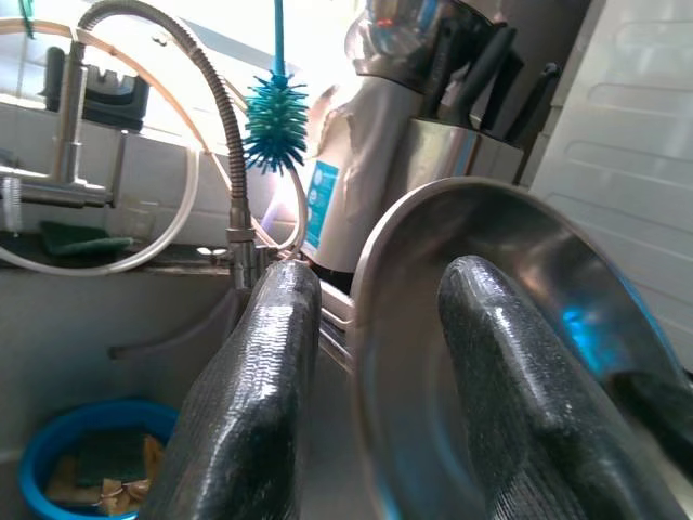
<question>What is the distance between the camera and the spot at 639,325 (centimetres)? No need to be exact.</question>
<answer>Roughly 21 cm</answer>
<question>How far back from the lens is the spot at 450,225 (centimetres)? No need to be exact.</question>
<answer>Roughly 18 cm</answer>
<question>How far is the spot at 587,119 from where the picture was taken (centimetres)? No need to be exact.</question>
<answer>Roughly 59 cm</answer>
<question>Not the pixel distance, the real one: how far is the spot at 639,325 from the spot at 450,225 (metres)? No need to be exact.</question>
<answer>Roughly 0.11 m</answer>
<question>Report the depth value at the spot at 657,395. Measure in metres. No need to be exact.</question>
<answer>Roughly 0.19 m</answer>
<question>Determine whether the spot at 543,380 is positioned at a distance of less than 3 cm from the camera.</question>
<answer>No</answer>
